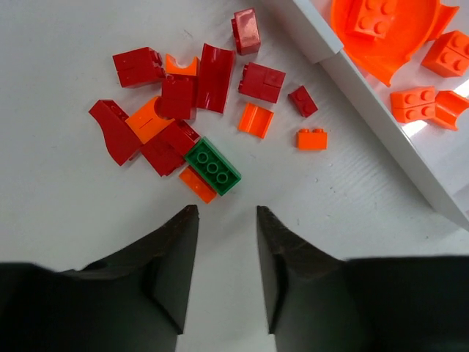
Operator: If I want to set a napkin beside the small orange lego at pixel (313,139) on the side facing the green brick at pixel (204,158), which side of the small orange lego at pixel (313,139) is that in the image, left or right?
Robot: Left
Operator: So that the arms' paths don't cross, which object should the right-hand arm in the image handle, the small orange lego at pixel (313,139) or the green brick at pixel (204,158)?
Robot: The small orange lego
